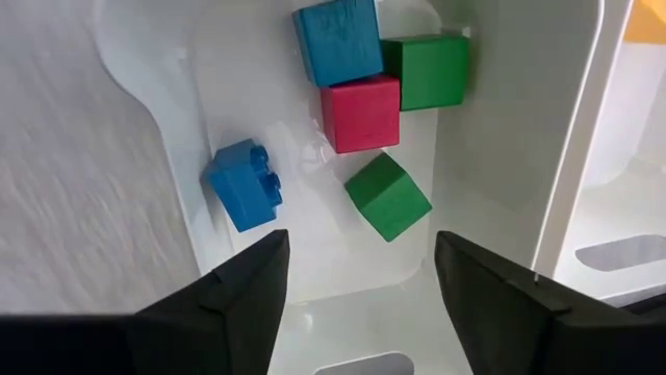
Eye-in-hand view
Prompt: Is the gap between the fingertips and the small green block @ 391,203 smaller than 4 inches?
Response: yes

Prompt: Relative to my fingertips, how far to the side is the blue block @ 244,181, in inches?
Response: 2.0 inches left

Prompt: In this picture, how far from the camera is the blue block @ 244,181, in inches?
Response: 5.9 inches

